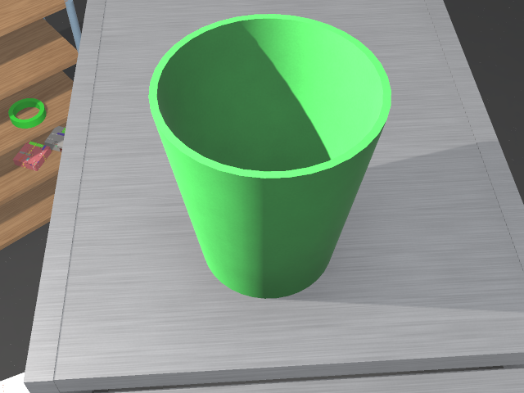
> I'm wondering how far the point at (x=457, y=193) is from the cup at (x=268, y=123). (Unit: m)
0.109 meters
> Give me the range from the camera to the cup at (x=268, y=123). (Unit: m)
0.314 meters
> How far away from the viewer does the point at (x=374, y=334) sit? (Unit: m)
0.298 meters
